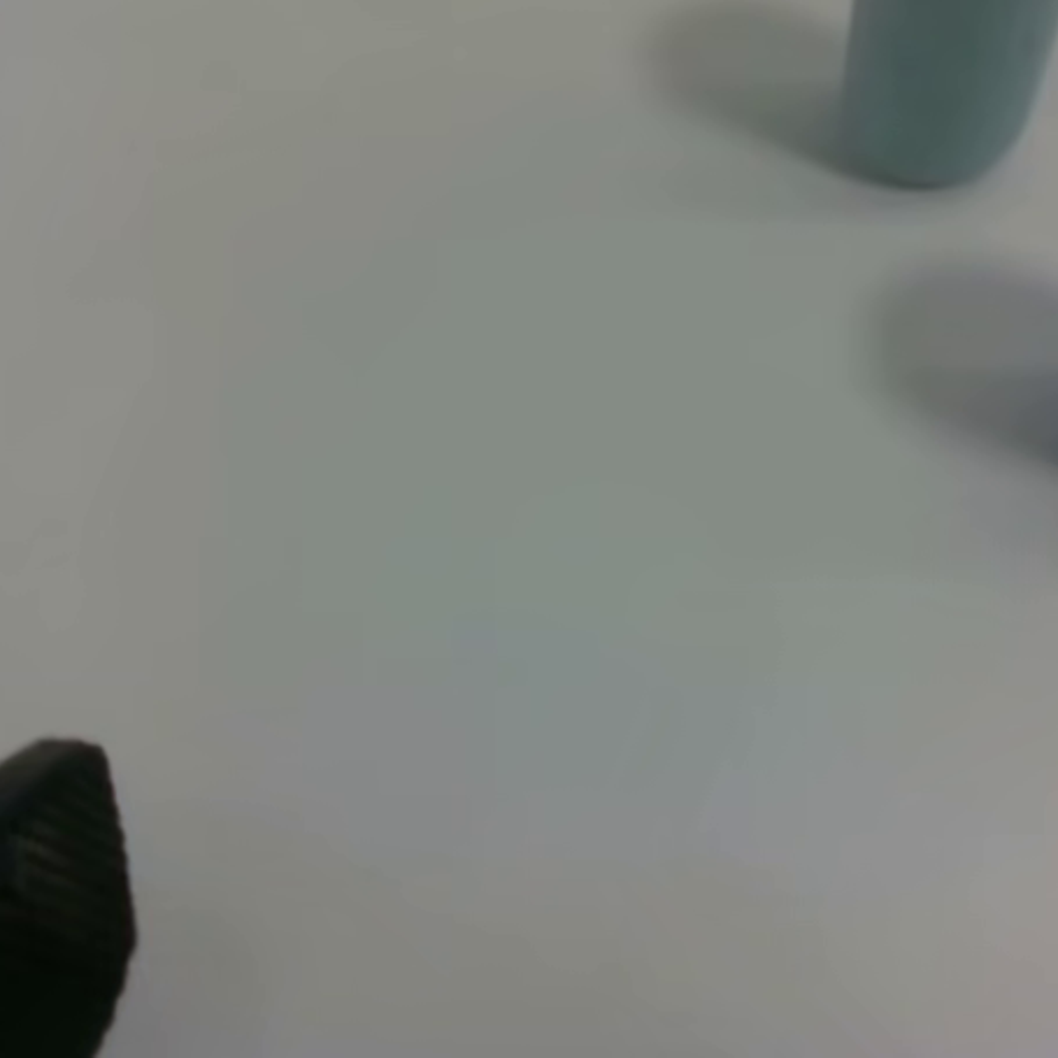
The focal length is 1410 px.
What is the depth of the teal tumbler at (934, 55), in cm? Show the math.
Real span ≈ 5.8 cm
Edges: (846, 43), (1042, 71)
Span in the image = √((1042 - 846)² + (71 - 43)²) = 198 px
Depth = focal length · real span / span in the image = 1410 · 5.8 / 198 = 41.3 cm
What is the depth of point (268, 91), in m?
0.490
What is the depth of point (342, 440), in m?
0.394
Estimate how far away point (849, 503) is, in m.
0.381
